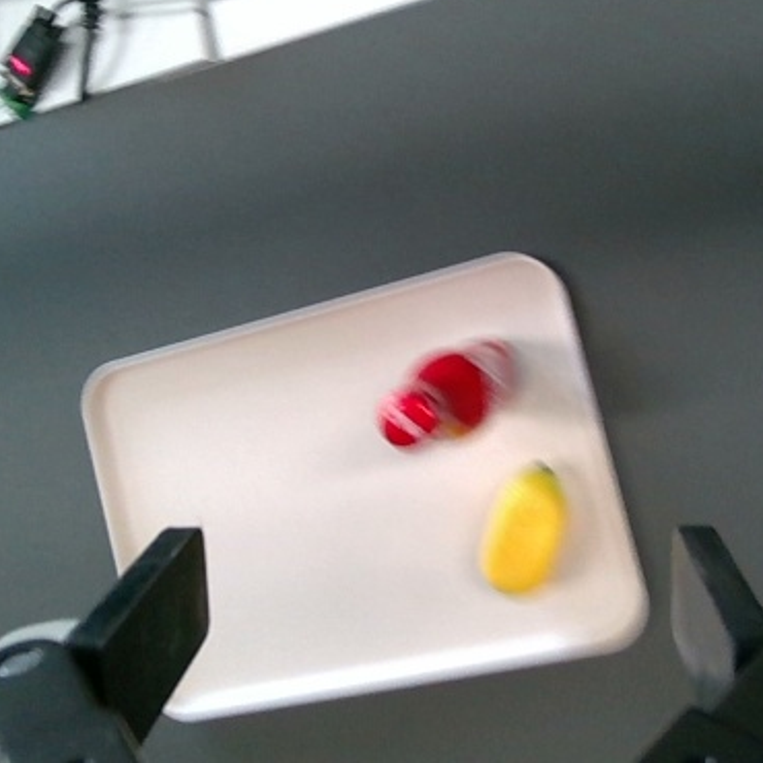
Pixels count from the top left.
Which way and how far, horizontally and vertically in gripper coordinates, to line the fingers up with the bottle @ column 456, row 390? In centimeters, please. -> left by 1 / down by 6
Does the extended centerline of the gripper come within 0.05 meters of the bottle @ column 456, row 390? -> no
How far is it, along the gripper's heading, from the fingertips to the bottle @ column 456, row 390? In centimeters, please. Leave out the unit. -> 33
